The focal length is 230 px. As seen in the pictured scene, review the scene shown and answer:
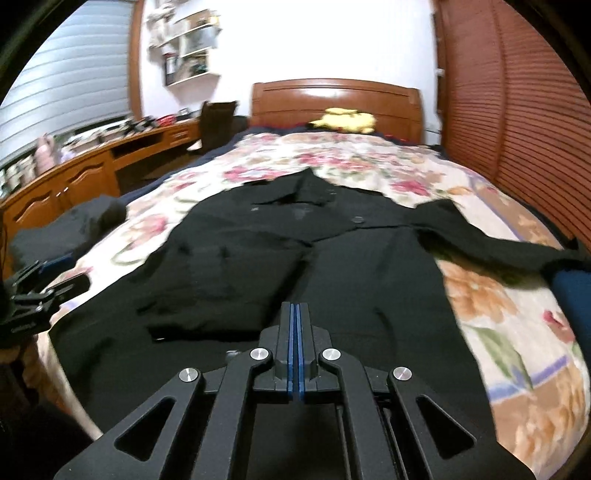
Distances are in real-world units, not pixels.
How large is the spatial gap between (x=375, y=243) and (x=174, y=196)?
578mm

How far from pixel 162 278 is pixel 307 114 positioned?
1764mm

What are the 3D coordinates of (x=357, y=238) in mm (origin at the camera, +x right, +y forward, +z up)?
(104, 375, 22)

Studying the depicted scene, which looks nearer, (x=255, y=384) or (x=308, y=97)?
(x=255, y=384)

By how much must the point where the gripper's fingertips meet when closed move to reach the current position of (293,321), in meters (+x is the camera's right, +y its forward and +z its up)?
(-0.001, -0.025, 0.004)

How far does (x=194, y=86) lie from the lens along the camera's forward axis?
171.1 cm

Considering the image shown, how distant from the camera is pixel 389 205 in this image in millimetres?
466

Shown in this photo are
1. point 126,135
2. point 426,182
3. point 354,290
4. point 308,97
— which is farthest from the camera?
point 308,97

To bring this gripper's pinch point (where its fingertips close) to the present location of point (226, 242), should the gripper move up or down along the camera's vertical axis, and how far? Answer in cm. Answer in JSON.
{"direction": "up", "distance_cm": 5.1}

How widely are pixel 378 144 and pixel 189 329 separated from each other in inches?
57.08

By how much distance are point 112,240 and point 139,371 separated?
0.412 metres

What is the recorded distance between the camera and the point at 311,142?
131.3 centimetres

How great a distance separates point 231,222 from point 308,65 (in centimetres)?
183.8

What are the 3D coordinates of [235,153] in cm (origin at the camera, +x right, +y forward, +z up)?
(-32.1, 117.6, 54.4)

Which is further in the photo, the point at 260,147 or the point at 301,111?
the point at 301,111

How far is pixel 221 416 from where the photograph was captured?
0.159 ft

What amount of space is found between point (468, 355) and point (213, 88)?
2.460 meters

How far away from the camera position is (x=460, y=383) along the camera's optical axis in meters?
0.144

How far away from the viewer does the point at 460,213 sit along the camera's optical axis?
1.274 ft

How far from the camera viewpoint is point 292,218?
0.453 m

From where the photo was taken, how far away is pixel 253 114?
1.717 metres

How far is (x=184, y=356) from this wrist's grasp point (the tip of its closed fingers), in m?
0.136

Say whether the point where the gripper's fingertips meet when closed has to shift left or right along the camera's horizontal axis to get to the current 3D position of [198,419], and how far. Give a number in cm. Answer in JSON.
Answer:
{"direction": "left", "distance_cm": 3.1}

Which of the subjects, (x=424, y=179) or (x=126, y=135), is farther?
(x=126, y=135)

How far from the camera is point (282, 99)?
161.7 cm

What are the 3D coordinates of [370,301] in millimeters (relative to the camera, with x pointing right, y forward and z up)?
(88, 253, -57)

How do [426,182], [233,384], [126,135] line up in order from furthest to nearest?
[126,135]
[426,182]
[233,384]
